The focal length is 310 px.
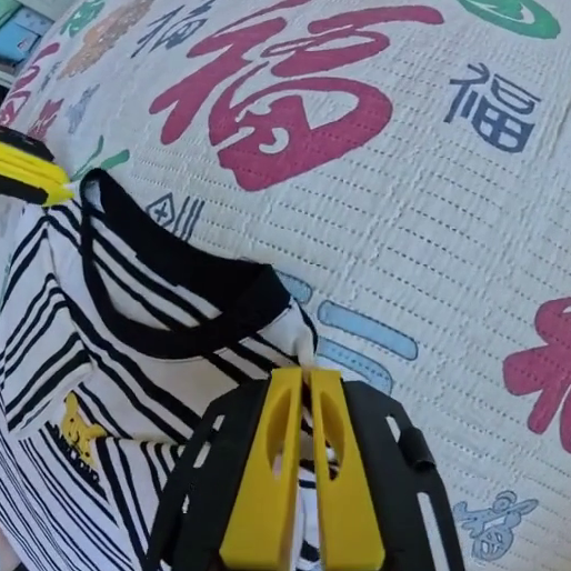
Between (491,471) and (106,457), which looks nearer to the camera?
(491,471)

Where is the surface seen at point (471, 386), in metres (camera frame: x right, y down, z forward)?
(0.108, 0.052, 0.154)

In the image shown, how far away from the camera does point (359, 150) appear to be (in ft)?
0.641

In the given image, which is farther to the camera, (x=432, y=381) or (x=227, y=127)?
(x=227, y=127)

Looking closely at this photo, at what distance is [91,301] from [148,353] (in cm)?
8.5

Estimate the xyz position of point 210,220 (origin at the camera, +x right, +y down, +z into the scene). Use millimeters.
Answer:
(-53, -47, 223)

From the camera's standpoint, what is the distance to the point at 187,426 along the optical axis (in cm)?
20.5

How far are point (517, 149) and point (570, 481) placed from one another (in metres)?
0.220

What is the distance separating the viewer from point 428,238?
0.175 meters

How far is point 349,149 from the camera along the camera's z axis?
197mm

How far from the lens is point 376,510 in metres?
0.055

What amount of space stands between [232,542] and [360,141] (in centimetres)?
21.6

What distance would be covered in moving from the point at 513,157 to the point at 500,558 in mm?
272

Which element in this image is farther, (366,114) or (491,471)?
(366,114)

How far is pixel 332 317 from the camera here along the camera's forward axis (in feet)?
0.608

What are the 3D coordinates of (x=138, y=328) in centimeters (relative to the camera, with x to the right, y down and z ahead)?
(-11.5, 2.8, 23.1)

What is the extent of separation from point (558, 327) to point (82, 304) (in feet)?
1.207

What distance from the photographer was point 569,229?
148 mm

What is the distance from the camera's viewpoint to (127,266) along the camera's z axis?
0.797 feet

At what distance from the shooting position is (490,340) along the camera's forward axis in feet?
0.507

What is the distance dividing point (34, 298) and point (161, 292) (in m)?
0.199
